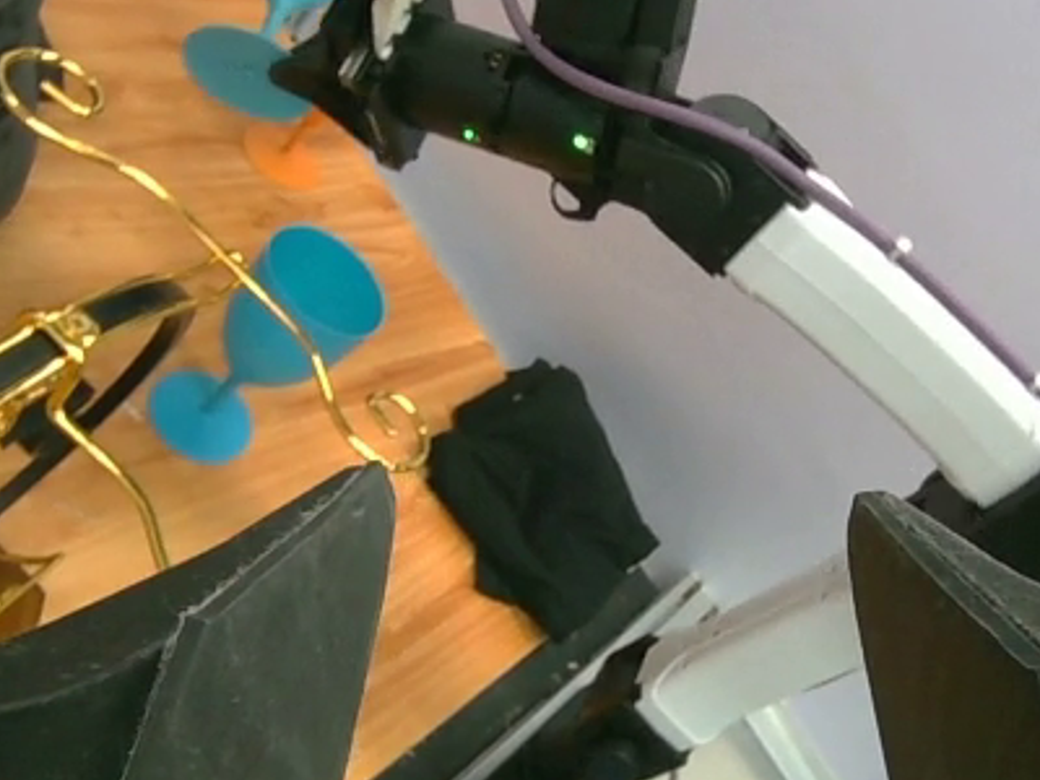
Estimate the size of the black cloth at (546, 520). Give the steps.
Actual span: about 21.7 cm
Opposite edges: (484, 392), (592, 615)
Apparent span = sqrt((592 - 484)^2 + (615 - 392)^2) = 248 px
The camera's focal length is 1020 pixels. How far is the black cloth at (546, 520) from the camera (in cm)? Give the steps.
Distance = focal length * actual span / apparent span = 1020 * 21.7 / 248 = 89.2 cm
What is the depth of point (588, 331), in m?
0.998
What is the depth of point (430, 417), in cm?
86.9
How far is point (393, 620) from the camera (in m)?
0.728
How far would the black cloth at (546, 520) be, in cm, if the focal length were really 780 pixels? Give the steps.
Distance = focal length * actual span / apparent span = 780 * 21.7 / 248 = 68.2 cm
